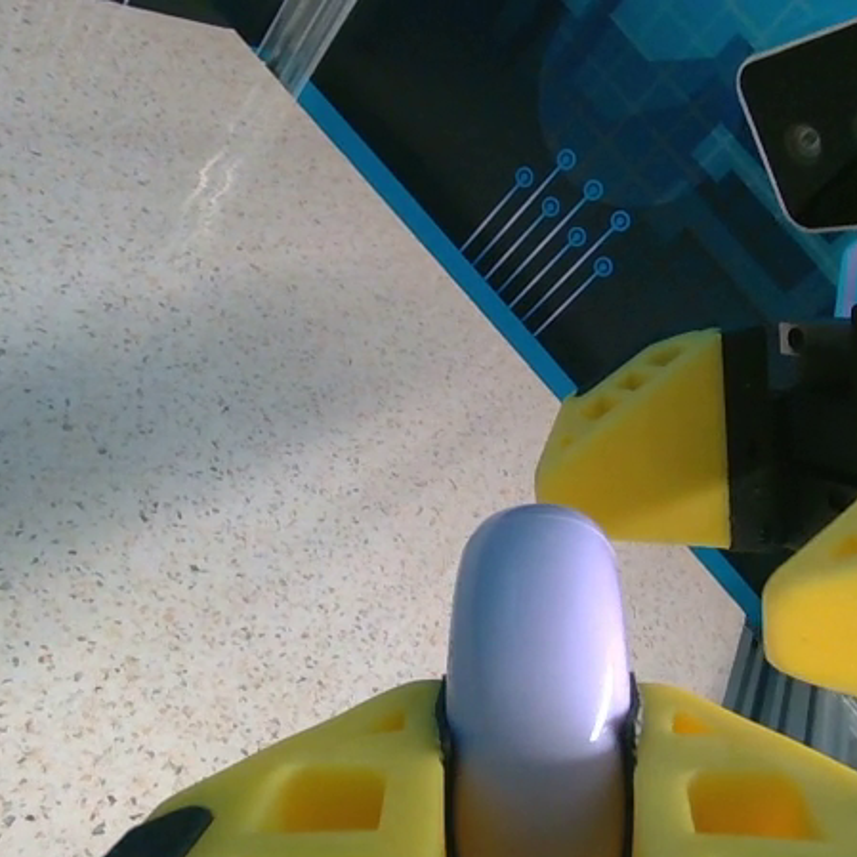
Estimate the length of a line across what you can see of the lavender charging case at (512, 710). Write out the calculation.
Actual span ≈ 1.9 cm
Endpoints: (445, 710), (634, 710)
Span in the image = 634 - 445 = 189 px
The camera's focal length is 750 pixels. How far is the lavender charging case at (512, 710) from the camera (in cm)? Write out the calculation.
Distance = focal length * actual span / span in the image = 750 * 1.9 / 189 = 7.5 cm
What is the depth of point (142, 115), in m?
0.499
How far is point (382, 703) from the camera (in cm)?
8.4
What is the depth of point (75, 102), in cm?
46.2
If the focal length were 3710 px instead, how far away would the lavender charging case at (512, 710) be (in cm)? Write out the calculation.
Distance = focal length * actual span / span in the image = 3710 * 1.9 / 189 = 37.3 cm
